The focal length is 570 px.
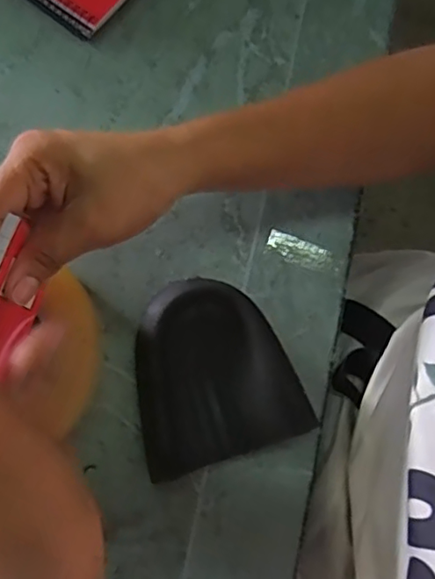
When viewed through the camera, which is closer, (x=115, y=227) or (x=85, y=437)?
(x=115, y=227)

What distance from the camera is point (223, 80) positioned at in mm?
394

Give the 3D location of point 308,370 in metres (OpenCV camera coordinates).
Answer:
(0.056, 0.050, 0.371)

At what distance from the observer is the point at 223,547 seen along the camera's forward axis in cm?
35.2

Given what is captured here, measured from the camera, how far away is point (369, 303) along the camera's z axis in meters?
0.429

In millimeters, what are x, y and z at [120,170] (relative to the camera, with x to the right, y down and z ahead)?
(-43, -53, 249)

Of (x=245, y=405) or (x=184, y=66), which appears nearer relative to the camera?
(x=245, y=405)

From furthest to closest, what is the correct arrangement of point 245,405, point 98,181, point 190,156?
1. point 245,405
2. point 190,156
3. point 98,181

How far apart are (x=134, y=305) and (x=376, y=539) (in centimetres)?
18.8

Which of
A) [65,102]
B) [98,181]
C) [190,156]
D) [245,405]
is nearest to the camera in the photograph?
[98,181]

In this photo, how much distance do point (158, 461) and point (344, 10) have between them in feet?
1.098

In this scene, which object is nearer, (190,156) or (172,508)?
(190,156)

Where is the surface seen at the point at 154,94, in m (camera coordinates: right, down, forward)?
(-0.044, -0.135, 0.385)

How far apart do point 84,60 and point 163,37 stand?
0.057m

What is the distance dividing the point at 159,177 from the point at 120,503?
20.0 cm

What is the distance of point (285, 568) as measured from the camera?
0.354m

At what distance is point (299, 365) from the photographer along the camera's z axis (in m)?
0.371

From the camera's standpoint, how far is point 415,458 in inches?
10.12

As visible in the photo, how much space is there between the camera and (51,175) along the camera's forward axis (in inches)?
9.66

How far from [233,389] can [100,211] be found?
0.148 m

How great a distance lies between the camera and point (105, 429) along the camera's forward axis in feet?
1.156

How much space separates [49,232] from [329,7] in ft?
0.929

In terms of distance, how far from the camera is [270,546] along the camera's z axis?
354mm
